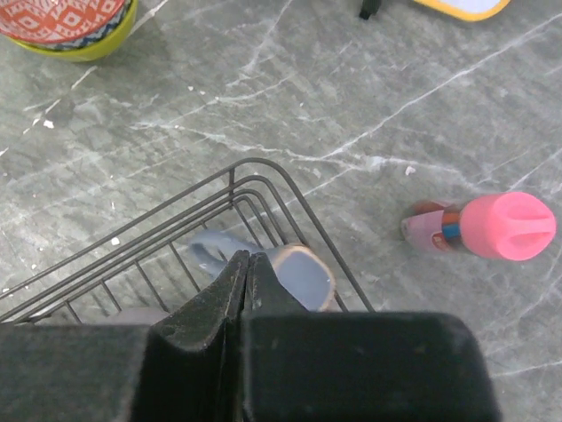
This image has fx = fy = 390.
Q: Does a 2 cm opening suffice to grasp the small pink bottle across its width?
A: No.
Q: Would you say the small pink bottle or the yellow bowl is farther from the camera?
A: yellow bowl
Q: What's the range from the camera to the small blue-grey cup at [302, 271] in centimetres?
A: 22.8
